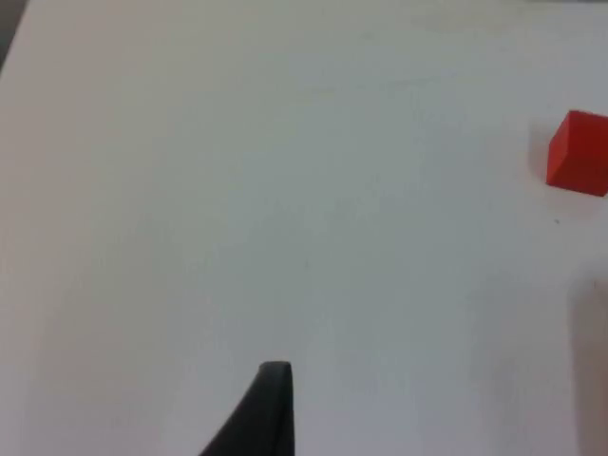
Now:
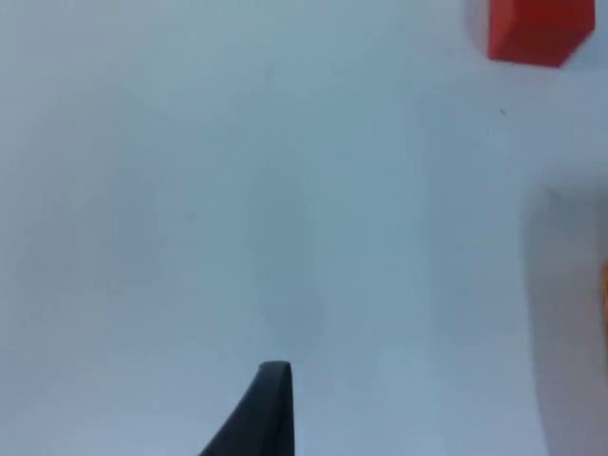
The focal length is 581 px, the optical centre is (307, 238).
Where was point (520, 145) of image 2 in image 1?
[570, 249]
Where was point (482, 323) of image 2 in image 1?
[534, 383]
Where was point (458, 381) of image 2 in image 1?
[511, 427]
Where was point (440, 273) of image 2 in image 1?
[500, 337]
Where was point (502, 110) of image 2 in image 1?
[556, 222]
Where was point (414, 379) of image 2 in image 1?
[474, 419]
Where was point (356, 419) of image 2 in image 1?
[422, 445]
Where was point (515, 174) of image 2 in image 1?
[566, 270]
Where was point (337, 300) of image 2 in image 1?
[414, 346]
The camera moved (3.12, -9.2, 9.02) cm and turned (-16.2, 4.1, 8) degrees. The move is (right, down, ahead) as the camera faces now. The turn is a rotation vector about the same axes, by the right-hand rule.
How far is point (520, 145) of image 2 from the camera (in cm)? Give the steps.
Same point in image 1: (570, 249)
Lens distortion: small
With the camera's turn undone = (570, 249) rotated by (16.2, -4.1, -8) degrees = (519, 49)
Disparity in y = 49 - 145 = -96 px
Pixels from centre = 49 - 238 = -189 px
Depth = (focal length * move down - pixels from centre * move ahead) / disparity = (581 * (-9.2) - (-189) * 9.02) / (-96) = (-5345.2 - (-1704.78)) / (-96) = -3640.42 / (-96) = 37.9 cm
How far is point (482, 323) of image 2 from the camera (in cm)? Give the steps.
Same point in image 1: (534, 383)
Lens distortion: small
With the camera's turn undone = (534, 383) rotated by (16.2, -4.1, -8) degrees = (489, 186)
Disparity in y = 186 - 323 = -137 px
Pixels from centre = 186 - 238 = -52 px
Depth = (focal length * move down - pixels from centre * move ahead) / disparity = (581 * (-9.2) - (-52) * 9.02) / (-137) = (-5345.2 - (-469.04)) / (-137) = -4876.16 / (-137) = 35.6 cm
